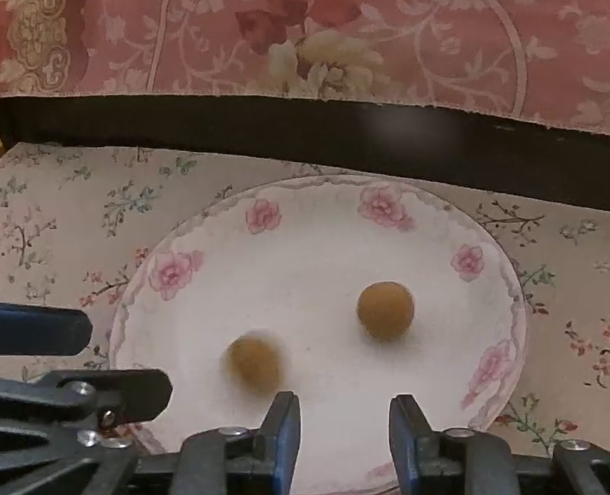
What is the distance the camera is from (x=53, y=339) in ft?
0.589

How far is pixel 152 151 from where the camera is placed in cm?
39.8

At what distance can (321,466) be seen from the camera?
0.634ft

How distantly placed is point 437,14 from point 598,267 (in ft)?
0.548

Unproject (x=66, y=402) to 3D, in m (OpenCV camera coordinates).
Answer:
(-0.064, 0.040, 0.126)

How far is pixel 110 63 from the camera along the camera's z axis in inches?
14.73

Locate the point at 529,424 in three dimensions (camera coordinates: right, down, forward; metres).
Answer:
(0.095, 0.075, 0.203)

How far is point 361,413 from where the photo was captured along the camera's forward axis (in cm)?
21.5

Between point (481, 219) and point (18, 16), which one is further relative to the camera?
point (18, 16)

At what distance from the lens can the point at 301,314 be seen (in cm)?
25.9

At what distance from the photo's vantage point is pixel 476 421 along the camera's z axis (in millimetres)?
175

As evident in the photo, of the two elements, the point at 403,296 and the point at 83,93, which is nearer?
the point at 403,296

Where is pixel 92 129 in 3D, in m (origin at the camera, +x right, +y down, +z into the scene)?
(-0.178, -0.100, 0.414)

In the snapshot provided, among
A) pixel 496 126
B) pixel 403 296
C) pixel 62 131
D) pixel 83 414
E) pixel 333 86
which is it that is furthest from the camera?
pixel 62 131

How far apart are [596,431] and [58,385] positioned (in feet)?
0.676

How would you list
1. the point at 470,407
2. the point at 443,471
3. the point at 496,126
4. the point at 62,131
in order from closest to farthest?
the point at 443,471 → the point at 470,407 → the point at 496,126 → the point at 62,131

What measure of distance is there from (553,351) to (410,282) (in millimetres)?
79

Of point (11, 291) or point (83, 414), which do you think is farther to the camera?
point (11, 291)

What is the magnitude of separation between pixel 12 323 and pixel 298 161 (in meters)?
0.235

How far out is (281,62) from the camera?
318mm

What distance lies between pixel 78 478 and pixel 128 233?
0.891 ft

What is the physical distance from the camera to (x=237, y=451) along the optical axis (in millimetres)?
99

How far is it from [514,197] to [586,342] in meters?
0.110
